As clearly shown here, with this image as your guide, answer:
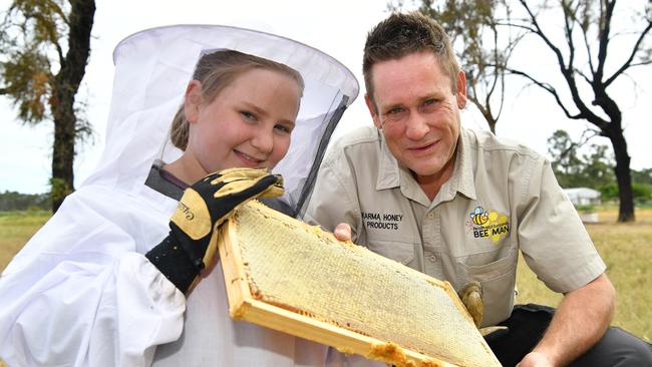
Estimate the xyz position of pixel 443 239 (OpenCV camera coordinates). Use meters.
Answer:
(0.59, 0.28, 2.66)

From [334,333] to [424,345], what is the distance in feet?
1.16

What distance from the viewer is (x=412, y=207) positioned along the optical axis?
2746mm

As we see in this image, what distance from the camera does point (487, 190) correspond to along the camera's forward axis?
2.64m

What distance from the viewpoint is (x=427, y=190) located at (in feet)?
9.03

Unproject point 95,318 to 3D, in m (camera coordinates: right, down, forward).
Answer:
(-0.60, 0.35, 1.39)

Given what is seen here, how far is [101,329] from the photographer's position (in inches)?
54.5

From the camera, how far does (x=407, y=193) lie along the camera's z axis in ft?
8.84

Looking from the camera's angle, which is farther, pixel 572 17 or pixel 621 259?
pixel 572 17

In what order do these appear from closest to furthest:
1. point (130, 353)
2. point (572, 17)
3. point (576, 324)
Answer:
point (130, 353) → point (576, 324) → point (572, 17)

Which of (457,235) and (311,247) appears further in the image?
(457,235)

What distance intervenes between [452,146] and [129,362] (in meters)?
1.78

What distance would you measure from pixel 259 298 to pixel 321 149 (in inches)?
48.2

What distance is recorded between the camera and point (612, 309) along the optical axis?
2.44 m

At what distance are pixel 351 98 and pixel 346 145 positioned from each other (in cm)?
58

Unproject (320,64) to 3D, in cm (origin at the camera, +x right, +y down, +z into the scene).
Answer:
(-2, -45, 201)

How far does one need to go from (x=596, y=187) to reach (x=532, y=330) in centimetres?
3894

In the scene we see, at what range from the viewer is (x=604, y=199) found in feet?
134

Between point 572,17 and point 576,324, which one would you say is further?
point 572,17

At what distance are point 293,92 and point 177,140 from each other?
0.47 m

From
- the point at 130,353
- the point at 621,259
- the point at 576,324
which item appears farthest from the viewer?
the point at 621,259

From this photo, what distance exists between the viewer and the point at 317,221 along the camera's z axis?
2.75m

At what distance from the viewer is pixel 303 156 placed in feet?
7.59
